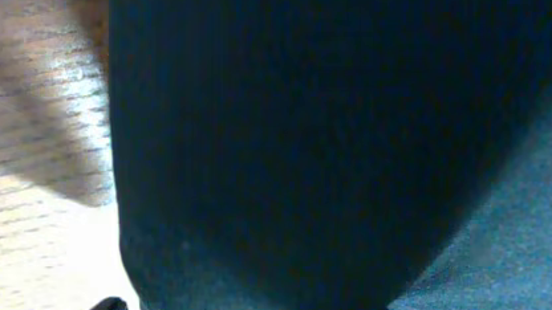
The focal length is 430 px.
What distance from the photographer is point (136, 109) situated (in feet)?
0.279

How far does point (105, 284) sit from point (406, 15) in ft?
0.340

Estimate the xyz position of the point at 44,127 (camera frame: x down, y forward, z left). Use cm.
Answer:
(-0.6, 8.8, 5.0)

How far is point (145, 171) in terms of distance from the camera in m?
0.091

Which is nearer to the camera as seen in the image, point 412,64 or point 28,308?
point 412,64

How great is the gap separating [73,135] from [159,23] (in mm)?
34

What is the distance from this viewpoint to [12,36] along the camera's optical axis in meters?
0.077

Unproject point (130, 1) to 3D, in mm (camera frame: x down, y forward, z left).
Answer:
(-27, 75, 26)

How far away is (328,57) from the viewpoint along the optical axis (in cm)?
8.5

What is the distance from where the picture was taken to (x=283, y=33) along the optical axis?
8.1 centimetres

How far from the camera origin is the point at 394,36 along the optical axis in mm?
86

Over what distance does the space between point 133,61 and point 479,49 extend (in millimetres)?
69

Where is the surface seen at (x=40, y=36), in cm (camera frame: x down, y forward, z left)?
(-2.2, 7.8, 4.5)

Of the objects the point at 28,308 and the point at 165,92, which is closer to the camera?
the point at 165,92

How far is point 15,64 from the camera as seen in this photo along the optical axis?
0.079m

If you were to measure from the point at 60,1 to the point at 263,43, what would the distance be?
38 mm

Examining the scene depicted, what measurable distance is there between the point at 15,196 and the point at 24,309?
42 mm

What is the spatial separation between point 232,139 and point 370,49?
33 millimetres

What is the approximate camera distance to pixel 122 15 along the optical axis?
3.02 inches

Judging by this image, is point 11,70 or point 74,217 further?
point 74,217

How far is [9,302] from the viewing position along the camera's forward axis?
0.370 ft
